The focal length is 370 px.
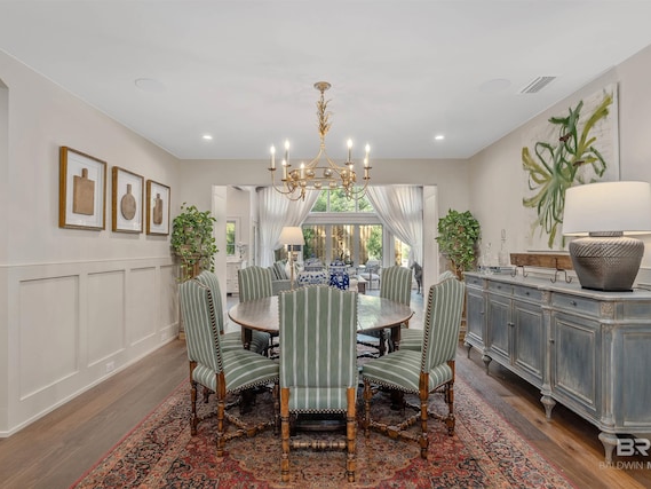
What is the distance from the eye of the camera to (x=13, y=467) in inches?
84.8

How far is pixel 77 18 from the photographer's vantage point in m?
2.12

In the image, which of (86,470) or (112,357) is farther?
(112,357)

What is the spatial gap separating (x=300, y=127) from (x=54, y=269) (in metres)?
2.56

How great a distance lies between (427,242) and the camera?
573 centimetres

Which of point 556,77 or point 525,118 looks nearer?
point 556,77

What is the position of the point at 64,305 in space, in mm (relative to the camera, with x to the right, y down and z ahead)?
(-2112, 492, 3047)

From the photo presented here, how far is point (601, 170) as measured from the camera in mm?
2775

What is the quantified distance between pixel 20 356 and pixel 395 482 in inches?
103

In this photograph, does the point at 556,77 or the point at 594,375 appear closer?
the point at 594,375

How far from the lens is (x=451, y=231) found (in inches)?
196

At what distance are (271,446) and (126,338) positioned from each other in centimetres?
232

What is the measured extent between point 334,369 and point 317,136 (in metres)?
2.98

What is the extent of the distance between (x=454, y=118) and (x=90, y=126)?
3.42 metres

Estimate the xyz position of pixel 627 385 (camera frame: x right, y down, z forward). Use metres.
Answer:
(1.73, 0.81, 2.14)

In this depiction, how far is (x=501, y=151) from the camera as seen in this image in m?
4.39

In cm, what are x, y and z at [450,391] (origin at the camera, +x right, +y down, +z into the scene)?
(84, 99, 252)

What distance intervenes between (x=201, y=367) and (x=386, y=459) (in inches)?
50.3

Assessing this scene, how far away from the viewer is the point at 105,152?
11.9ft

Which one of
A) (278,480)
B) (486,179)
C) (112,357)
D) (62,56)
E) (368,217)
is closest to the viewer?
(278,480)

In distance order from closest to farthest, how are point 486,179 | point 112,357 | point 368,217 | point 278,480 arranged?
point 278,480
point 112,357
point 486,179
point 368,217

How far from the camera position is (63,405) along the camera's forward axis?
2971 millimetres

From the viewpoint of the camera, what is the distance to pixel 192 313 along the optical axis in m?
2.38
